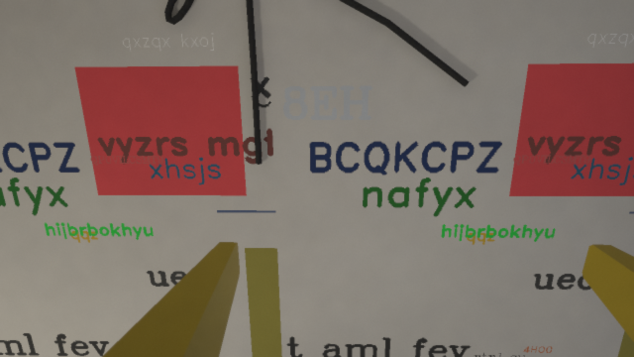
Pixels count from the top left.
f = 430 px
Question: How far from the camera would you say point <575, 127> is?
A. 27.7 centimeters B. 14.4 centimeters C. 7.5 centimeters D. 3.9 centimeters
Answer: A

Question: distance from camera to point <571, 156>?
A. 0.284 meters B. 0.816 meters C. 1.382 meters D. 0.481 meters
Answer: A

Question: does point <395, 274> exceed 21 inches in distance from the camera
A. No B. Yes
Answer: A

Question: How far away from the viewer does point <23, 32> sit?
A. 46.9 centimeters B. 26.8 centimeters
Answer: B

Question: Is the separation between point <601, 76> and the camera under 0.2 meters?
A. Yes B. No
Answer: B

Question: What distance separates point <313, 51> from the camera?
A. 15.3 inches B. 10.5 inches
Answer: B

